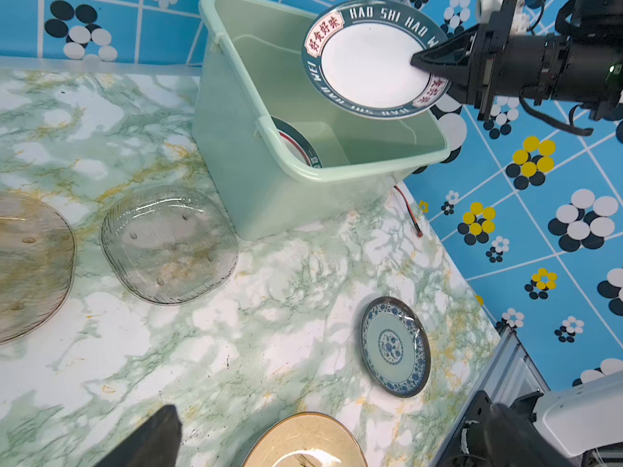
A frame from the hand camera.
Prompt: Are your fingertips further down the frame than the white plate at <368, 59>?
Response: Yes.

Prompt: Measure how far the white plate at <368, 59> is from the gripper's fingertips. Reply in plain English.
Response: Close to 39.6 cm.

